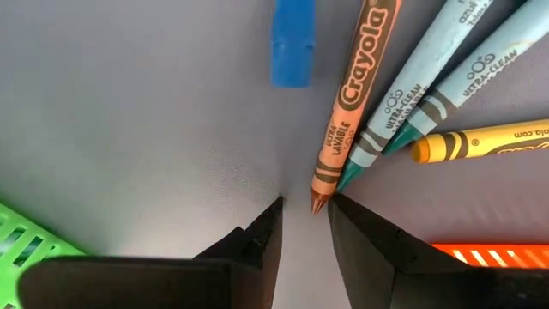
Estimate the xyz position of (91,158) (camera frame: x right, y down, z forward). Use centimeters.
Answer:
(-6.5, 0.0, 9.6)

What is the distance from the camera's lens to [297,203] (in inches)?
4.19

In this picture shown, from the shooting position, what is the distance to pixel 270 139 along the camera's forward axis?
0.298ft

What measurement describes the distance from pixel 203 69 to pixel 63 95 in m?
0.045

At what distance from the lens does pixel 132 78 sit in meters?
0.080

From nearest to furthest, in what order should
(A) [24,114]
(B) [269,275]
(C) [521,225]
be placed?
(B) [269,275] < (A) [24,114] < (C) [521,225]

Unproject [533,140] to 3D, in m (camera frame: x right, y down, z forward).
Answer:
(0.075, -0.005, 0.081)

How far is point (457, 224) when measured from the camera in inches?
4.39

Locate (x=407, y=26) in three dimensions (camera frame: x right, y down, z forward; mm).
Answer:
(33, -34, 71)

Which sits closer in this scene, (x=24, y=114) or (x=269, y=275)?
(x=269, y=275)

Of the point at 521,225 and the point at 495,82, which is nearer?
the point at 495,82

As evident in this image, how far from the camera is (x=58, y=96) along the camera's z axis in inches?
3.29

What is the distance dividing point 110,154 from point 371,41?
9.0cm

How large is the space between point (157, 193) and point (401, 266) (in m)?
0.086

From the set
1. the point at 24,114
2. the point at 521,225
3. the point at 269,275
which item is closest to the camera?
the point at 269,275

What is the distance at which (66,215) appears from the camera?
0.112 metres

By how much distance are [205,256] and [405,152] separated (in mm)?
71

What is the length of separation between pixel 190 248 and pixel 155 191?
0.034 metres

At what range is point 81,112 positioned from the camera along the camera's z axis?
86 mm

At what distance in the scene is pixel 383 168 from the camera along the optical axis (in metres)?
0.096

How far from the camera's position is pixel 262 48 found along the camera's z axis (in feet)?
0.246

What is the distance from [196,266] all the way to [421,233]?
0.355 ft

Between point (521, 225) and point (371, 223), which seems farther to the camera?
point (521, 225)
